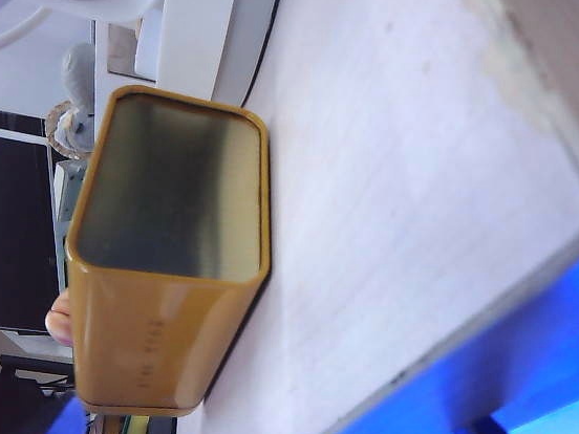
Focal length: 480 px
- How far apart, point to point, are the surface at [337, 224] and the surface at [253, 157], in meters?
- approximately 0.085 meters
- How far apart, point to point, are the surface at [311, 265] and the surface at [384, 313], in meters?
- approximately 0.042 meters
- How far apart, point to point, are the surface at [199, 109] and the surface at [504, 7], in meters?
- approximately 0.144 meters
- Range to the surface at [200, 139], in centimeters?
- approximately 18.0 centimeters
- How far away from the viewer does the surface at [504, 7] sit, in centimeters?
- approximately 6.1 centimeters
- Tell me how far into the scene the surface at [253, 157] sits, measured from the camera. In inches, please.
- approximately 7.2 inches
